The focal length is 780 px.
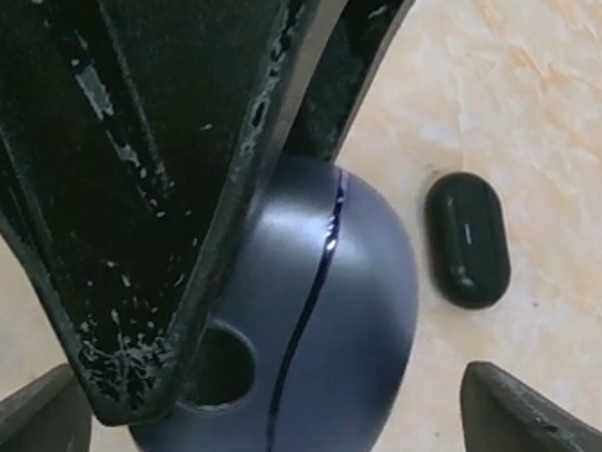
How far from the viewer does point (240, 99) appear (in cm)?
9.5

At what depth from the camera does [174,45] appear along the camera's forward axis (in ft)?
0.313

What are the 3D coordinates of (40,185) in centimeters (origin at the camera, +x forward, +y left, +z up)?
(10.6, 3.6, 0.5)

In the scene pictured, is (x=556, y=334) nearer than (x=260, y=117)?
No

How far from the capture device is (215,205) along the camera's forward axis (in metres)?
0.101

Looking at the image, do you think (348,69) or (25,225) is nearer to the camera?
(25,225)

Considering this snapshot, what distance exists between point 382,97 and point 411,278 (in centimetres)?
28.2

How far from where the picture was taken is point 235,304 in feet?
0.376

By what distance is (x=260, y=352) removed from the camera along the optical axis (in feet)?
0.382

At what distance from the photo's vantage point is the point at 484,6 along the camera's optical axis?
17.44 inches

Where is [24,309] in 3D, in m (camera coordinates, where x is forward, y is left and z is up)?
(0.302, 0.109, -0.033)

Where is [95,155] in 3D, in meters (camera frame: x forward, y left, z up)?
(0.102, 0.027, 0.009)

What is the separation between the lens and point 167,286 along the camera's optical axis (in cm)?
10.6

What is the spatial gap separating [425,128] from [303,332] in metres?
0.301

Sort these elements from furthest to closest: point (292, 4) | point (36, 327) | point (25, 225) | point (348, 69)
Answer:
point (36, 327) > point (348, 69) > point (25, 225) > point (292, 4)

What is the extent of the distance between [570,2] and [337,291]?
0.414 m

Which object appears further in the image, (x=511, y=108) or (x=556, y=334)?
(x=511, y=108)

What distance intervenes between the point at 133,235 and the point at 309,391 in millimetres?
37

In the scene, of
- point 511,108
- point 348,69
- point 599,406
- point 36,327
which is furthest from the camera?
point 511,108

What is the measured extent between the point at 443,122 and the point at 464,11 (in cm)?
7.2

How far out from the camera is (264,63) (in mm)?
91

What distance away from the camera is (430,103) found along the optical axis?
408 millimetres

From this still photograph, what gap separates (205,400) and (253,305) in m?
0.018
